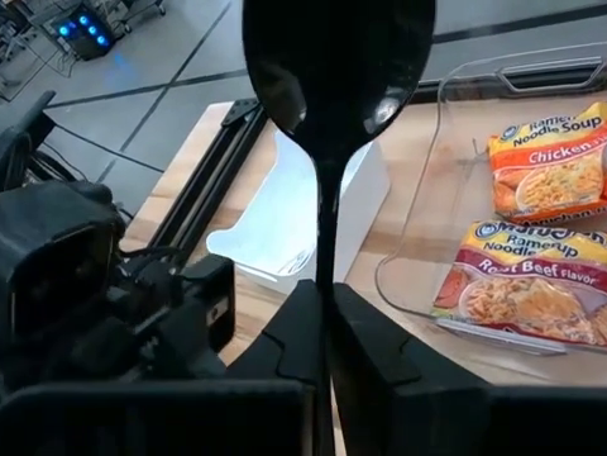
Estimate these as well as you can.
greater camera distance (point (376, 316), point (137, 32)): Point (137, 32).
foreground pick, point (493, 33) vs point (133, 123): Point (493, 33).
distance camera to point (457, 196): 439 mm.
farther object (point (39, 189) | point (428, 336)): Point (428, 336).
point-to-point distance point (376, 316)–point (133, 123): 3395 mm.
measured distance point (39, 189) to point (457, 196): 388 mm.
